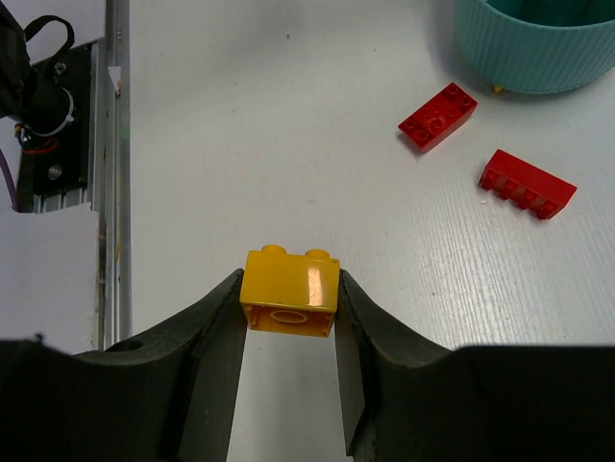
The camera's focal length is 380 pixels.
### Do you know how wide the yellow lego at column 289, row 291 is (millimeters)?
31 millimetres

### I want to know how far the yellow lego at column 289, row 291 is from the camera. In millimeters, please.
124 millimetres

